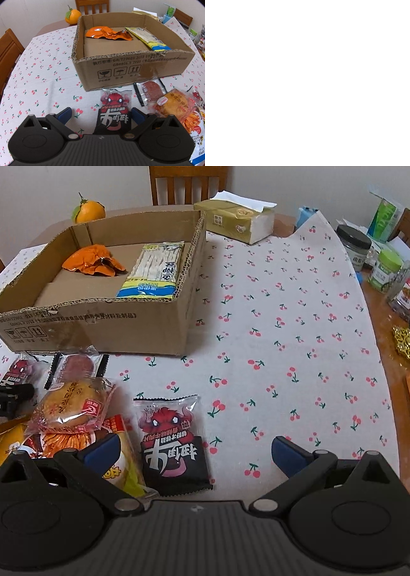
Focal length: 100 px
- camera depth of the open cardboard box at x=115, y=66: 5 inches
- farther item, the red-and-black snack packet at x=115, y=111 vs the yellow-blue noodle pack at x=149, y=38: the yellow-blue noodle pack
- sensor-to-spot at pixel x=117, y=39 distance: 10 inches
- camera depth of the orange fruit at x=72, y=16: 13 inches
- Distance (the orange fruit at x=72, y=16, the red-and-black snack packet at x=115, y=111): 17 inches
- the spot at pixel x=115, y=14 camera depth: 10 inches
